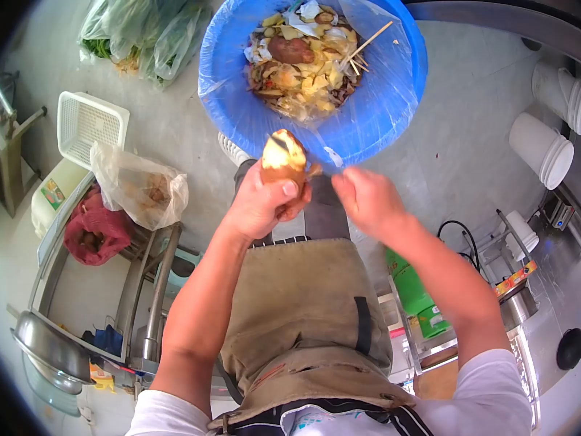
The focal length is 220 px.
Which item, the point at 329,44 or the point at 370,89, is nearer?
the point at 329,44

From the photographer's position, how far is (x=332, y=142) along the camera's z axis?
484 mm

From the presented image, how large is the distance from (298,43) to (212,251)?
0.457 meters

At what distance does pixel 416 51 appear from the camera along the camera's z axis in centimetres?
27.4

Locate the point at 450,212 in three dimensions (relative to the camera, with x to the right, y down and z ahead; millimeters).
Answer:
(1082, -31, 1242)

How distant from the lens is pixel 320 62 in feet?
1.382

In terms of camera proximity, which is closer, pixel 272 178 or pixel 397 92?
pixel 272 178

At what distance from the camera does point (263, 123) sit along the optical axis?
18.32 inches

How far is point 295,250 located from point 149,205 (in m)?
0.785

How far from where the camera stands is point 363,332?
38.4 cm

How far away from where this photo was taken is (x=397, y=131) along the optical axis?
0.391 metres

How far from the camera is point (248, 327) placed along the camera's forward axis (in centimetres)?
40.9

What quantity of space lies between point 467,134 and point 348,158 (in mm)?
905

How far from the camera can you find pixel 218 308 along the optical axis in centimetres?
28.1

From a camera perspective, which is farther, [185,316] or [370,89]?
[370,89]

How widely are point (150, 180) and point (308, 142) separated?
0.789m

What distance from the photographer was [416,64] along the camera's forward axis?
29.2 cm

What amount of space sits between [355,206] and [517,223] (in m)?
2.533

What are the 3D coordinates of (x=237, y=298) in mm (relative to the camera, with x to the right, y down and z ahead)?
(-112, 167, 440)

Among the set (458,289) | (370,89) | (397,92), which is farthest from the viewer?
(370,89)

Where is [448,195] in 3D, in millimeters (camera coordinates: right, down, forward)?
(970, -133, 1128)

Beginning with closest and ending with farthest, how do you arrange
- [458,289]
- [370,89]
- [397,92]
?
1. [458,289]
2. [397,92]
3. [370,89]

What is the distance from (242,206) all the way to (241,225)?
0.024m
